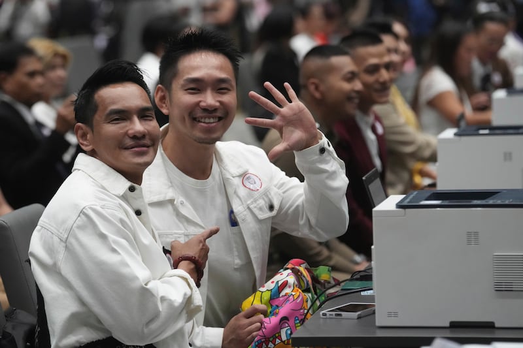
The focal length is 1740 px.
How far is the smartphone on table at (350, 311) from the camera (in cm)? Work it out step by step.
Opposite edges: (320, 311), (374, 311)
True span ≈ 15.4 cm
Span in pixels = 374 − 320 = 54 px
Depth = focal length × true span ÷ span in pixels = 1740 × 15.4 ÷ 54 = 496.2 cm
